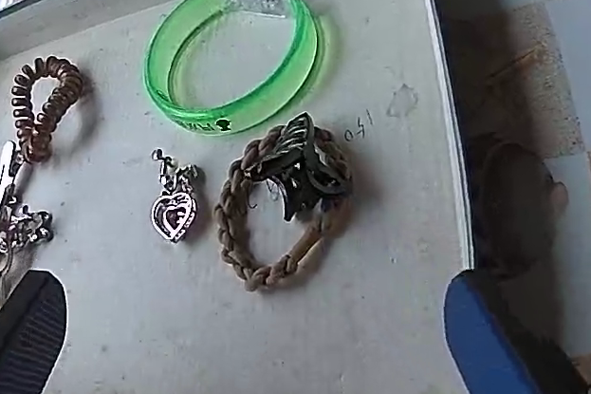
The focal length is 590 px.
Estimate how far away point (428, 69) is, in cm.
21.1
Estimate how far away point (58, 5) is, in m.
0.300
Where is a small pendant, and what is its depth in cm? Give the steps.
Position in the image: (175, 209)
Edge pixels: (173, 242), (176, 162)
Size in pixels = √((176 − 173)² + (242 − 162)²) = 80 px
True size ≈ 3.2 cm
Depth = focal length × true size ÷ size in pixels = 590 × 3.2 ÷ 80 = 23.6 cm
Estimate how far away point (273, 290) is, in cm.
19.5
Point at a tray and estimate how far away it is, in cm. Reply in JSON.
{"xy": [171, 355], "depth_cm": 19.9}
